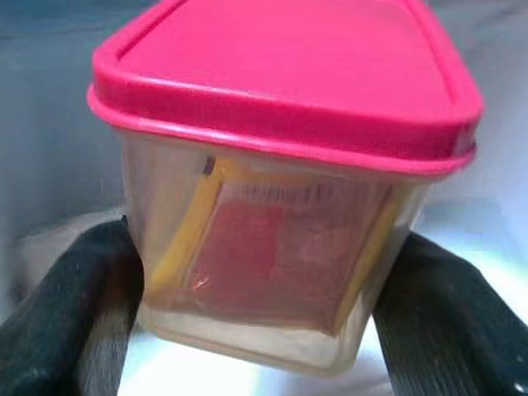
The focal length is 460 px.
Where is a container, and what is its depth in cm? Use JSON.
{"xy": [287, 111], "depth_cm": 6.5}
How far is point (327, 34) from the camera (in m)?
0.097
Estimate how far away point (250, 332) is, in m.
0.108
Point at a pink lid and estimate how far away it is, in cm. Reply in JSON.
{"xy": [328, 71], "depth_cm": 7.7}
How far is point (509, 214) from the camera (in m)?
0.340
